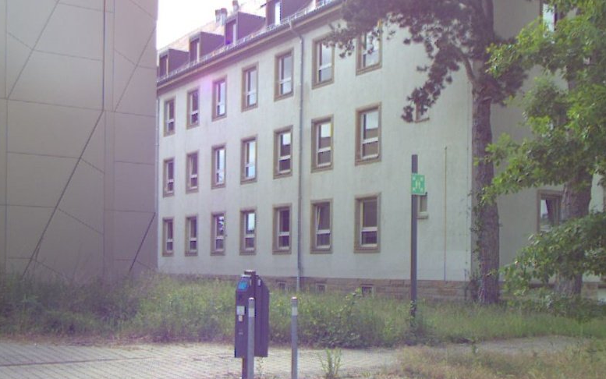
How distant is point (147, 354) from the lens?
1117cm

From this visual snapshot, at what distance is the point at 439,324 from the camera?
1570cm

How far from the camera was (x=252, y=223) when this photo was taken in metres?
37.7

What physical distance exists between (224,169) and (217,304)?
82.0ft

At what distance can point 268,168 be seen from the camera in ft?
121

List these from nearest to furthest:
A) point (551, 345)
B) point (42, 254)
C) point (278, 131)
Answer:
point (551, 345) → point (42, 254) → point (278, 131)

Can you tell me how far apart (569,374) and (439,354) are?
195 cm

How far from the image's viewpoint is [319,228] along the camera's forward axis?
114ft

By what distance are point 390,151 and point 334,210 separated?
393 centimetres

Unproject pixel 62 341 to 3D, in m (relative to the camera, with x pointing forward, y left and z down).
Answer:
(12.00, 3.90, 2.38)

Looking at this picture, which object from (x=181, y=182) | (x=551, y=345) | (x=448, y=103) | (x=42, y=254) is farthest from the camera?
(x=181, y=182)

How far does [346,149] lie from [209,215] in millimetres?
11524

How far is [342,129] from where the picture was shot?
32571 millimetres

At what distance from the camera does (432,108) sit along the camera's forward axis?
28515 mm

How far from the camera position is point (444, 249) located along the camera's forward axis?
2760 centimetres

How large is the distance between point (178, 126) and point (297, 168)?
479 inches

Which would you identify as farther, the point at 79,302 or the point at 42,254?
the point at 42,254

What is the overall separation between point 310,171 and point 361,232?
4.32 meters

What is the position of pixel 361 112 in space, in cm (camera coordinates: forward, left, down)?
(3312, -234, -305)

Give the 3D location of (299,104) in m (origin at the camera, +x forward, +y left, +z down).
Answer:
(35.09, 0.28, -3.59)

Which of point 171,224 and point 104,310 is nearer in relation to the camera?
point 104,310

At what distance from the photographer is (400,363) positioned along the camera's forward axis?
11.1m

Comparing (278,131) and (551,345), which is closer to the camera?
(551,345)
